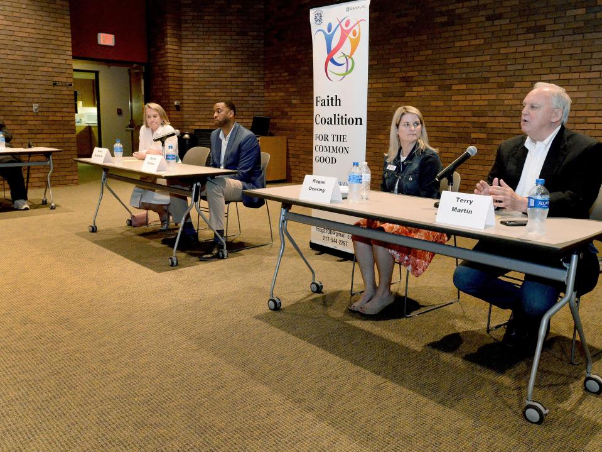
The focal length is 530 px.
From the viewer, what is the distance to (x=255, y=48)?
9.55m

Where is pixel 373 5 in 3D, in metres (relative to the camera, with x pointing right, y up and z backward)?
(1.06, 3.22, -7.69)

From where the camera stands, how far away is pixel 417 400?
2.17 meters

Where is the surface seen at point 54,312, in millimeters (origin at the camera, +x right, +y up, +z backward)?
(-1460, -510, -3181)

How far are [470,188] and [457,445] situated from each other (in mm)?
5368

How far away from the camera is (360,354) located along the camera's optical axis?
2.62 meters

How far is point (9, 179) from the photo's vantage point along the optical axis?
6.27 metres

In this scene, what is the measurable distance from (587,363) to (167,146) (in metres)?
3.65

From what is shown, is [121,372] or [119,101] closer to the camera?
[121,372]

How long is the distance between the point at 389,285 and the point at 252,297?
898 mm

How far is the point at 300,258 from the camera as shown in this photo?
440 centimetres

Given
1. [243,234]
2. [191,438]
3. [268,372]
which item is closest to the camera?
[191,438]

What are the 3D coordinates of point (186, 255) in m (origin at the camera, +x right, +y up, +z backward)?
(-0.95, -0.25, -4.42)

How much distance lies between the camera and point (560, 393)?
7.31 ft

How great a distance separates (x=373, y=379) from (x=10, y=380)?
160 centimetres

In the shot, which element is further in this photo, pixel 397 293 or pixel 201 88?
pixel 201 88

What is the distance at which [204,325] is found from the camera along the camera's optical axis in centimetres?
297

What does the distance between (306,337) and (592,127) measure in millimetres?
4470

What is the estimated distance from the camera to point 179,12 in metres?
9.20

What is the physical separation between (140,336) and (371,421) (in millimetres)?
1389

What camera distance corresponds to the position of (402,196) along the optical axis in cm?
299

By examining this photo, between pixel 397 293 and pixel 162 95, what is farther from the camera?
pixel 162 95

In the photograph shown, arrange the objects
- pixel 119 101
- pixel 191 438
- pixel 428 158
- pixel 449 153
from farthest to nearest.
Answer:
pixel 119 101, pixel 449 153, pixel 428 158, pixel 191 438
